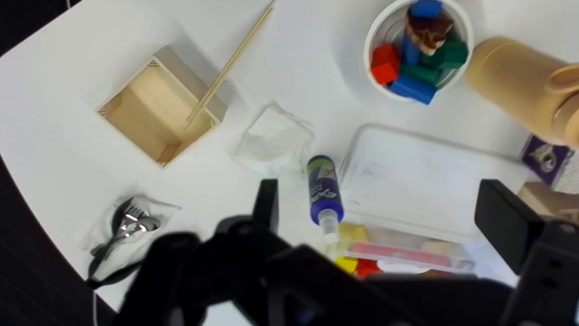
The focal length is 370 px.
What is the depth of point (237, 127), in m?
0.61
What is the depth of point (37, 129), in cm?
60.0
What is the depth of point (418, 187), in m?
0.68
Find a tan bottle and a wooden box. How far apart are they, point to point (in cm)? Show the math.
Tan bottle: at (557, 94), depth ~ 40.4 cm
Wooden box: at (152, 106), depth ~ 58.7 cm
Gap across the image ~ 52.3 cm
Depth gap = 58.7 - 40.4 = 18.3 cm
Total distance = sqrt(gap across the image**2 + depth gap**2) = sqrt(52.3**2 + 18.3**2) = 55.4 cm
